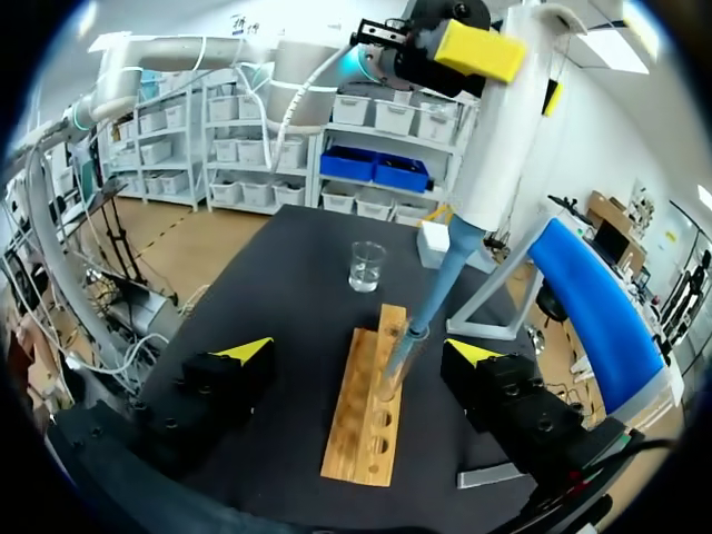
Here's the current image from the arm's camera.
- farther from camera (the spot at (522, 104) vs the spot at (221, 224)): the spot at (221, 224)
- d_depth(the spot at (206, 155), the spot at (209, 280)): 0.41 m
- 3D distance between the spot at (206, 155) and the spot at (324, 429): 2.49 m
